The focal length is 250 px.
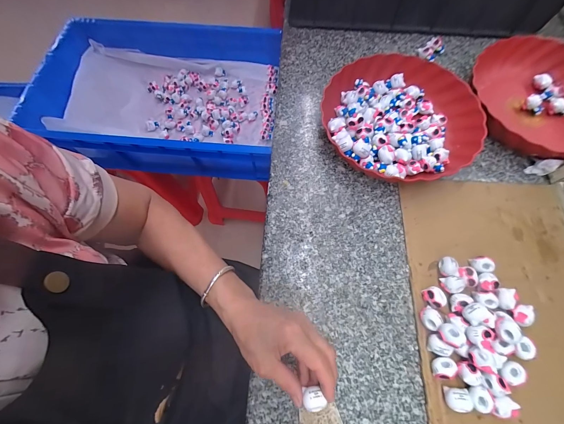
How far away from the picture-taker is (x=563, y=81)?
1.469 ft

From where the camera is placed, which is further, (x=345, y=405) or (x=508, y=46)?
(x=508, y=46)

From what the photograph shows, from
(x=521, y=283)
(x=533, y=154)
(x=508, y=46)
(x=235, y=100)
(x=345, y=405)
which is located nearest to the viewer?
(x=345, y=405)

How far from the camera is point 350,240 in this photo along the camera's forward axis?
1.199ft

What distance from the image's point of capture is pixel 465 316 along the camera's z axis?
29.2 centimetres

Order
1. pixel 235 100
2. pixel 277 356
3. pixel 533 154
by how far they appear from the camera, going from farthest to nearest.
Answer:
1. pixel 235 100
2. pixel 533 154
3. pixel 277 356

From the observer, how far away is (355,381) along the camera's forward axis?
30.1 cm

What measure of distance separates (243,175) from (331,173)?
34.3 cm

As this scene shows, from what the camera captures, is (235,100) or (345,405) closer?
(345,405)

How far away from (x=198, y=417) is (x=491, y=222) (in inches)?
20.16

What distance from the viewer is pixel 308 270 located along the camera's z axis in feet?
1.152

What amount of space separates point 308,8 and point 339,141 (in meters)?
0.332

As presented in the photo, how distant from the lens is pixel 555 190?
1.247 ft

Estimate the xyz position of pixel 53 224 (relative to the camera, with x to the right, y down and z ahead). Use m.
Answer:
(-0.185, 0.010, 0.206)

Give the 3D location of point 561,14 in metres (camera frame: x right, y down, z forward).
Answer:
(0.604, -0.426, 0.534)

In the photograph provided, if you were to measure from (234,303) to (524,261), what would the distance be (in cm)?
39.6

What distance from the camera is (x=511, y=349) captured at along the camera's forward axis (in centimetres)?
28.7

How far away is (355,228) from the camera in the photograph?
371mm

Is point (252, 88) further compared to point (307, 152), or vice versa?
point (252, 88)

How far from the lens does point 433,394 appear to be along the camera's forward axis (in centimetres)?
28.8

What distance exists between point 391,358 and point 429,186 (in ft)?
0.837

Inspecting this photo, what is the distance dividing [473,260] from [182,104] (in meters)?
0.775

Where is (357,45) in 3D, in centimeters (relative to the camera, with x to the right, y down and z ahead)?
(15.2, -33.7, 50.6)
